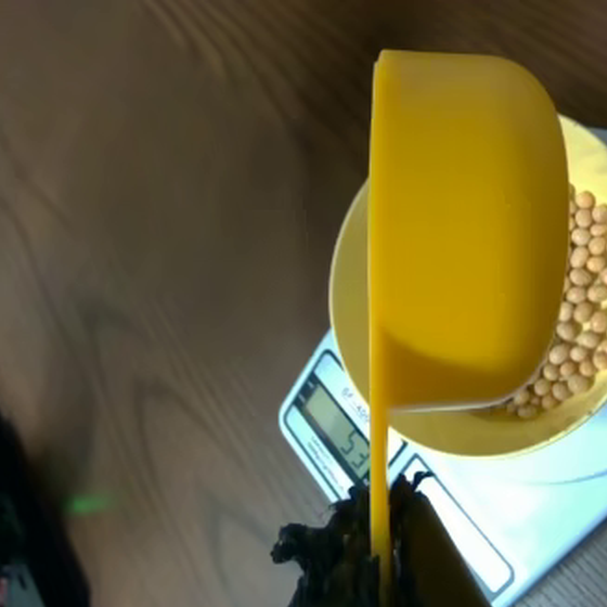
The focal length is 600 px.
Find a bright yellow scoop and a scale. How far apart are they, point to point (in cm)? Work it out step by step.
Bright yellow scoop: pixel (468, 205), depth ≈ 9.0 cm
Scale: pixel (522, 503), depth ≈ 24.6 cm
Difference in the image plane ≈ 10.2 cm
Depth difference = 24.6 - 9.0 = 15.6 cm
Straight-line distance = sqrt(difference in the image plane^2 + depth difference^2) = sqrt(10.2^2 + 15.6^2) = 18.6 cm
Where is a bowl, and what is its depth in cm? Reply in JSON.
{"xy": [472, 433], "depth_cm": 21.8}
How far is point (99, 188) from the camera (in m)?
0.492
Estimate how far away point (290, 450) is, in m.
0.351
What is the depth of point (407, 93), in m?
0.093
